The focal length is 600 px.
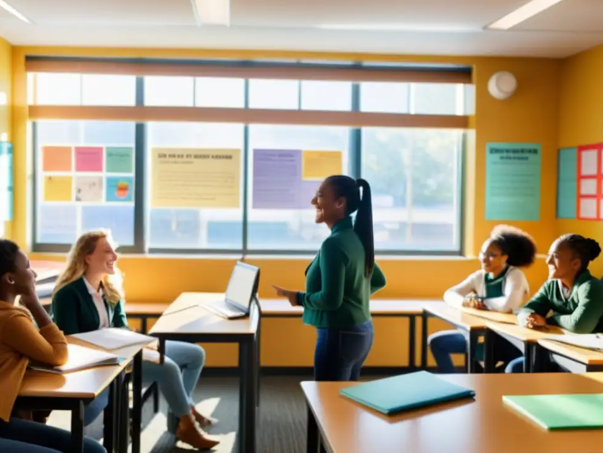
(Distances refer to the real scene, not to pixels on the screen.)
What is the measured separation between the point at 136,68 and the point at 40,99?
0.87 metres

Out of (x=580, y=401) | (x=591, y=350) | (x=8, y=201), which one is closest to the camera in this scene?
(x=580, y=401)

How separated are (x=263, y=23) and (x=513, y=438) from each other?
3.32 m

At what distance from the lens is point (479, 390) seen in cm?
204

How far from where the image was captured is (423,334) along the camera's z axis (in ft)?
14.3

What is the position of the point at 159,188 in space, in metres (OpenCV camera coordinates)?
(-1.18, -0.32, 5.00)

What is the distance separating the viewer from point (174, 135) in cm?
505

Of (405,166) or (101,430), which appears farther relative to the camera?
(405,166)

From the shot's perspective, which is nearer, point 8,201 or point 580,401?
point 580,401

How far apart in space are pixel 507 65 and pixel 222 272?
9.71 feet

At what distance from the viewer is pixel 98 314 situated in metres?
3.06

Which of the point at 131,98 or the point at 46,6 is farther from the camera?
the point at 131,98

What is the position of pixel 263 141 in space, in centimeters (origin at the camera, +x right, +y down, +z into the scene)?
(-32, -72, 507)

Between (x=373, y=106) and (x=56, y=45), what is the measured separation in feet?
8.68

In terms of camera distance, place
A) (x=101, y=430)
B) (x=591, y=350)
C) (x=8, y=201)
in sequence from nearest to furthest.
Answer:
(x=591, y=350), (x=101, y=430), (x=8, y=201)

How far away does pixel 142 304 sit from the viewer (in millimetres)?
4864

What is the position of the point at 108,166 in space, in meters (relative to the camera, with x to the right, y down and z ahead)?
(-1.61, -0.50, 5.00)

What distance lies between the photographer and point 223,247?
5145mm

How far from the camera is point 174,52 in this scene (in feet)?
16.1

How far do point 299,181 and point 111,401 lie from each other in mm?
2951

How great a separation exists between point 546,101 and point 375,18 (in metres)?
1.97

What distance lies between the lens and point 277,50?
4945 millimetres

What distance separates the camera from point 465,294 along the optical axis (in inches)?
161
